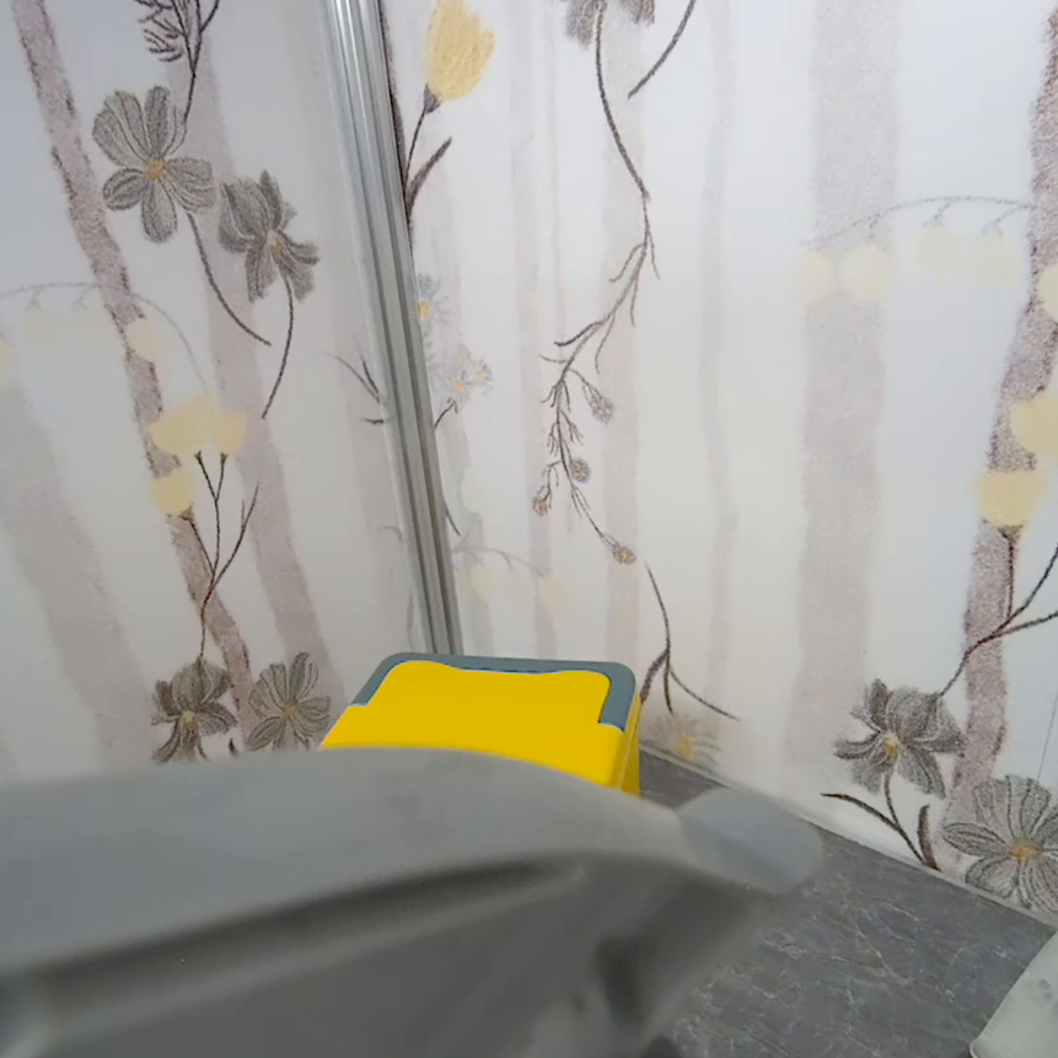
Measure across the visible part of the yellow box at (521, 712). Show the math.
True size ≈ 21.1 cm
Edges: (361, 688), (637, 730)
Size in pixels = √((637 - 361)² + (730 - 688)²) = 279 px
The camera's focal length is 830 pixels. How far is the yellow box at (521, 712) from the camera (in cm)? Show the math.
Depth = focal length · true size / size in pixels = 830 · 21.1 / 279 = 62.8 cm
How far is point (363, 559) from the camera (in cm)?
88.0
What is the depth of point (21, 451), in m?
0.630
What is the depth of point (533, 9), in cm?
63.5
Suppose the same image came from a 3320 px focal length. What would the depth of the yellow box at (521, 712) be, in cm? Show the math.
Depth = focal length · true size / size in pixels = 3320 · 21.1 / 279 = 251.1 cm
